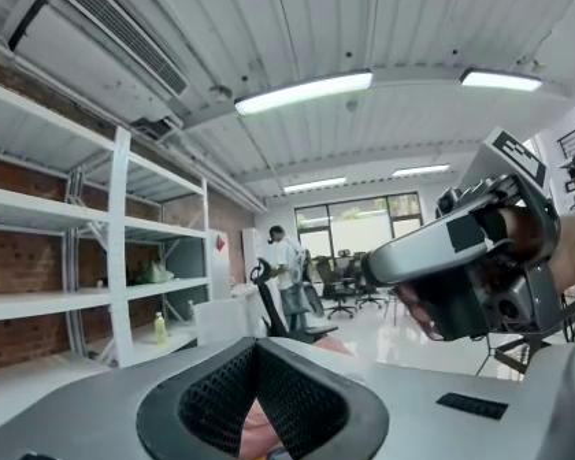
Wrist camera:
Of the pair the spot at pixel (155, 251) and the spot at pixel (210, 48), the one farther out is the spot at pixel (155, 251).
The distance from the camera to the spot at pixel (200, 267) comes out to 1.90 m.
The Euclidean distance from the spot at pixel (337, 177) to the spot at pixel (186, 282) measures 3.54 m.
The distance between the lens and the spot at pixel (337, 177) is 4.15 m.
